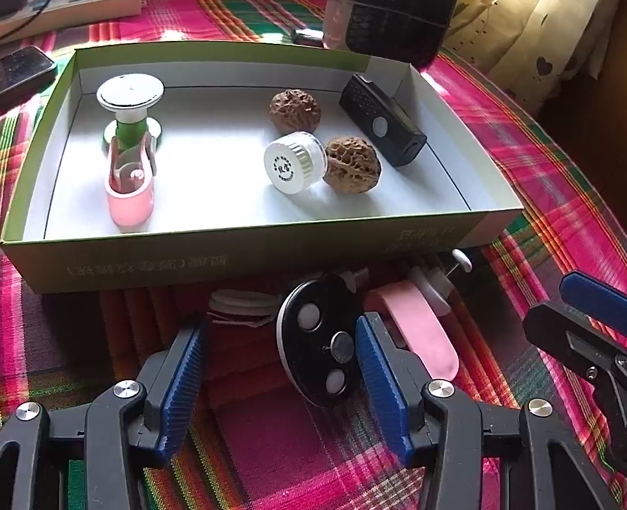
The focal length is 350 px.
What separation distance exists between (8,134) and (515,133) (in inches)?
17.58

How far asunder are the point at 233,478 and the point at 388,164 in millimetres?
187

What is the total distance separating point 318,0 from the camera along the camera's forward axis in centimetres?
41.4

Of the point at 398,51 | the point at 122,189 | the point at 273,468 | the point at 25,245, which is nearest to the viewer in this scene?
the point at 25,245

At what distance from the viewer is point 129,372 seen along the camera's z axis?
10.8cm

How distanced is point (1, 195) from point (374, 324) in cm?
18.5

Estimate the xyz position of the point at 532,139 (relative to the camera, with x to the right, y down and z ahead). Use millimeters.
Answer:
(255, -125, 330)

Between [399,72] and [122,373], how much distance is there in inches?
10.39

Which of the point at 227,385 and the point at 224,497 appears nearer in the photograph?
the point at 224,497

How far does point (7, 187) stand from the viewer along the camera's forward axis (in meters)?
0.13

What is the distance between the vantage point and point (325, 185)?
0.601 feet

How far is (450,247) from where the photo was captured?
178 millimetres

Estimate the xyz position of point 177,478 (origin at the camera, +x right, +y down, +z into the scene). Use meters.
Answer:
(-0.043, 0.076, 0.094)

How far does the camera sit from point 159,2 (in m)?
0.30

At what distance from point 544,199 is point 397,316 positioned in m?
0.23

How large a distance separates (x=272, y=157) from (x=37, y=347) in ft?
0.44

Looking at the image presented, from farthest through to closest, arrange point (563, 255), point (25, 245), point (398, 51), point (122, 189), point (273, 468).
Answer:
1. point (398, 51)
2. point (563, 255)
3. point (122, 189)
4. point (273, 468)
5. point (25, 245)

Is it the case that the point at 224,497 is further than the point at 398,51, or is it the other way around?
the point at 398,51

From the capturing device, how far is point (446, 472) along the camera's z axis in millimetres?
55

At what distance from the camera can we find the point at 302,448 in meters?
0.11

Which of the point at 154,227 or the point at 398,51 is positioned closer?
the point at 154,227

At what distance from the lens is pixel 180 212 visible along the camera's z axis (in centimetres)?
14.8

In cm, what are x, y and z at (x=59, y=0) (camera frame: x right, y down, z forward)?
(-25.8, -26.2, 21.7)
